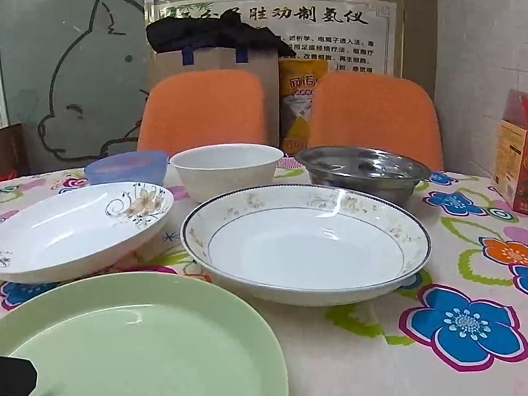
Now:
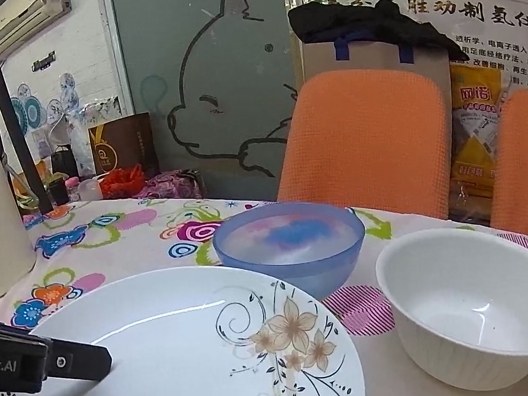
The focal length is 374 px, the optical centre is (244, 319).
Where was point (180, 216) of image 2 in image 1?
[63, 178]
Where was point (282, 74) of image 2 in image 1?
[139, 81]
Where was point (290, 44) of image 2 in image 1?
[146, 54]
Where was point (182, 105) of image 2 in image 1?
[51, 115]
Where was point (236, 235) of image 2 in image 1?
[101, 168]
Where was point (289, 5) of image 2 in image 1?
[148, 20]
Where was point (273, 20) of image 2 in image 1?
[133, 34]
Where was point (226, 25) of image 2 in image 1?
[93, 39]
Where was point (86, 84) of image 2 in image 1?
out of view
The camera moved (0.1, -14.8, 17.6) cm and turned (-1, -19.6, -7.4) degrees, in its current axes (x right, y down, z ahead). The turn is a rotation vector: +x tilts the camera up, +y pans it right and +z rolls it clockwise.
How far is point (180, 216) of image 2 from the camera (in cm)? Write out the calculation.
In image 1: (63, 178)
Lens distortion: too large to triangulate
Depth by eye ≈ 41.1 cm
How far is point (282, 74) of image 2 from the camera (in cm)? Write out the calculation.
In image 1: (139, 81)
Lens distortion: too large to triangulate
Depth by eye ≈ 114.8 cm
